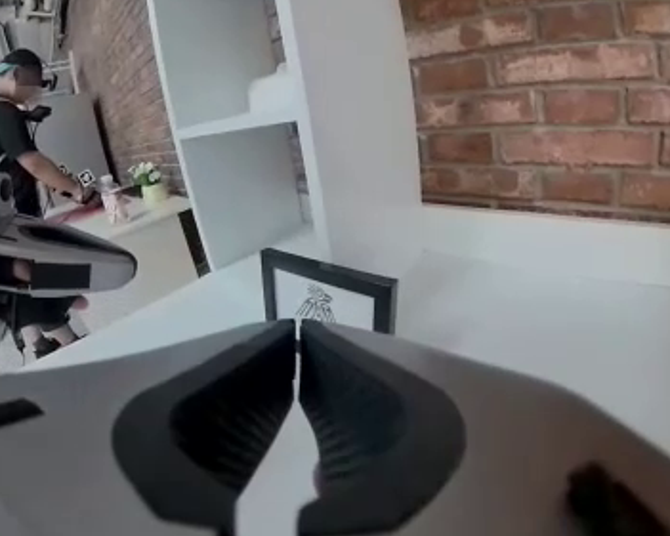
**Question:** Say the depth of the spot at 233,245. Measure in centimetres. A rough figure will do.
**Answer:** around 50 centimetres

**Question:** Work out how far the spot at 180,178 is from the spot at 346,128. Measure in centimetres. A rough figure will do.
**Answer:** around 111 centimetres

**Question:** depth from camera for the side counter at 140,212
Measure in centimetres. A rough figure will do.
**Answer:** around 98 centimetres

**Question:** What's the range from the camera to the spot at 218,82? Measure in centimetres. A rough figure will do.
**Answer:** around 37 centimetres

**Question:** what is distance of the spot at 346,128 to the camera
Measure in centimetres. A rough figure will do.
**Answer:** around 25 centimetres

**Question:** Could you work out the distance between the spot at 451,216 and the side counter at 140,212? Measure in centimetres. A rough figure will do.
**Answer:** around 110 centimetres

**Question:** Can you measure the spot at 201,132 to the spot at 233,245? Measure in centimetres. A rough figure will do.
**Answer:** around 23 centimetres

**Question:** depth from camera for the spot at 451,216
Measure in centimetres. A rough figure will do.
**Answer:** around 43 centimetres

